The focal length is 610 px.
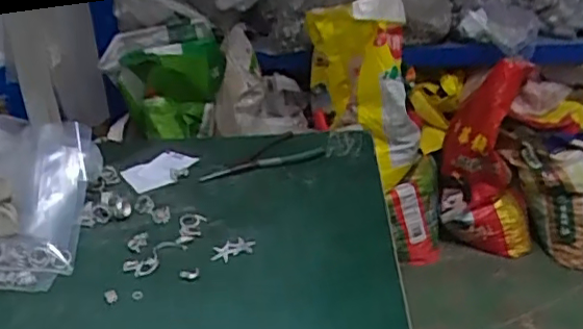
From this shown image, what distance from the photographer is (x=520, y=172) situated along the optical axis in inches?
71.20

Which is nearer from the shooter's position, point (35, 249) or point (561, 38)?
point (35, 249)

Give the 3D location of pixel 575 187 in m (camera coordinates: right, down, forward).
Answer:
(0.804, 0.066, 1.730)

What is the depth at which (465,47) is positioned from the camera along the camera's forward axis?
1.829m

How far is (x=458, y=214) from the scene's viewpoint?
184.7 centimetres

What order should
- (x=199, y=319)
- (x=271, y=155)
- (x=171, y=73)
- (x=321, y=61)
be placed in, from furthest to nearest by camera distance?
1. (x=171, y=73)
2. (x=321, y=61)
3. (x=271, y=155)
4. (x=199, y=319)

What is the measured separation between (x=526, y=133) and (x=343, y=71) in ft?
1.896

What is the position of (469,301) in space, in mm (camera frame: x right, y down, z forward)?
(494, 381, 1699)

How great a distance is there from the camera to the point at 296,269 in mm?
628

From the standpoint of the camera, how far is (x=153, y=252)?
0.659 meters

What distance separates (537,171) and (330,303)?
136.1 cm

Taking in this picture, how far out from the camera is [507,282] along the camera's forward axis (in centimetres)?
176.3

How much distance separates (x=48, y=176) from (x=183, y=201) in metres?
0.156

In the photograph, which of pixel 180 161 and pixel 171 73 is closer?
pixel 180 161

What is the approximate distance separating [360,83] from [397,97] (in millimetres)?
170

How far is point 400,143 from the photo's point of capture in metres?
1.705

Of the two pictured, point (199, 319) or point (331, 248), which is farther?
point (331, 248)

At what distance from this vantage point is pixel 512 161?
1.805 metres

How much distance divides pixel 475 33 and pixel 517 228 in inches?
23.72

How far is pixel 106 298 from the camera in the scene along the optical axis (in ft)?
1.931

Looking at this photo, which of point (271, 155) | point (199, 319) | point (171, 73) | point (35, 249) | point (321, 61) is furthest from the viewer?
point (171, 73)

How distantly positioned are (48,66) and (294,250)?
1.331 feet

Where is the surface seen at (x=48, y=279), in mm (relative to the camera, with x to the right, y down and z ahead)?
(-245, 116, 616)
